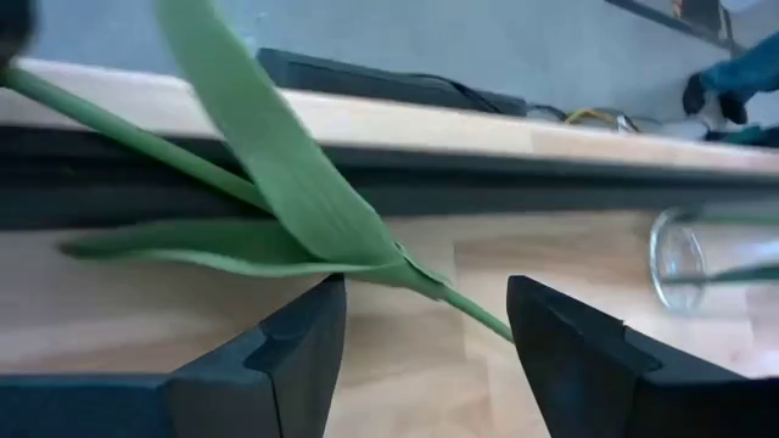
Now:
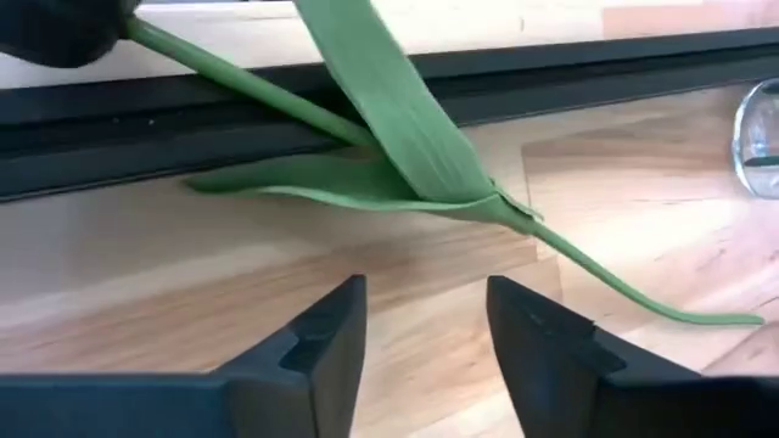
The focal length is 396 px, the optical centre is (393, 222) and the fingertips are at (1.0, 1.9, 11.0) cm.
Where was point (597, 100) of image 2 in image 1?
[520, 206]
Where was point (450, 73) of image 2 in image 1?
[370, 164]
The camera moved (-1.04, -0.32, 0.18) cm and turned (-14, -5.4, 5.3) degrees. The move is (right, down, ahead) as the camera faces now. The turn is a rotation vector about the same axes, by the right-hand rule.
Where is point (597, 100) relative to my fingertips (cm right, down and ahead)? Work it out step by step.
Same point in image 1: (520, 206)
Lens distortion: small
Corrected for the turn = (520, 206) rotated by (14, 5.4, -5.3) degrees = (563, 89)
Shift in x = 563 - 597 = -34 px
Pixels from centre = 563 - 393 = 170 px
Depth = (focal length * move right - pixels from centre * move ahead) / shift = (396 * (-1.04) - 170 * 0.18) / (-34) = (-411.84 - 30.6) / (-34) = -442.44 / (-34) = 13.0 cm
Right of the camera = (x - centre x) * depth / focal length = (597 - 393) * 13.0 / 396 = 6.7 cm
Down from the camera = (y - centre y) * depth / focal length = (100 - 222) * 13.0 / 396 = -4.0 cm
Offset = (right, down, depth) - fingertips = (6.7, -4.0, 13.0) - (1.0, 1.9, 11.0) = (5.7, -5.9, 2.0) cm
Would closing now pinch that exact spot? no
